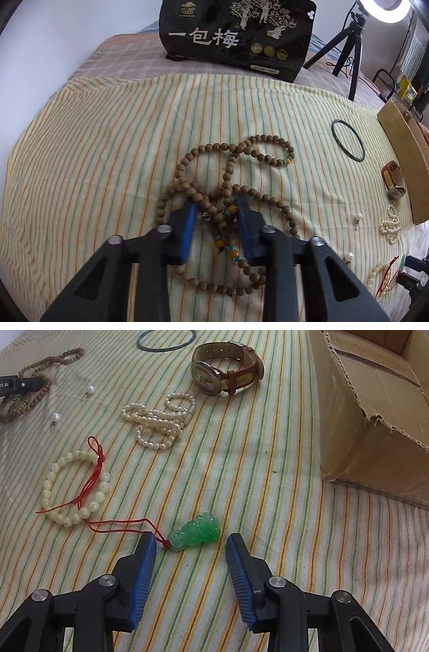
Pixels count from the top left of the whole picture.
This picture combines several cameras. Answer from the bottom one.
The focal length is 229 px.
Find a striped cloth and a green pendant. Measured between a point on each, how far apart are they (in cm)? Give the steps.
Striped cloth: pixel (259, 480), depth ~ 13.4 cm
Green pendant: pixel (195, 532), depth ~ 12.4 cm
Difference across the image ~ 4.9 cm
Depth difference = 13.4 - 12.4 = 1.0 cm
Distance = sqrt(difference across the image**2 + depth difference**2) = sqrt(4.9**2 + 1.0**2) = 5.0 cm
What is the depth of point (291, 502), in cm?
12.4
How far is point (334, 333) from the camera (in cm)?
19.8
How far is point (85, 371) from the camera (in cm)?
22.5
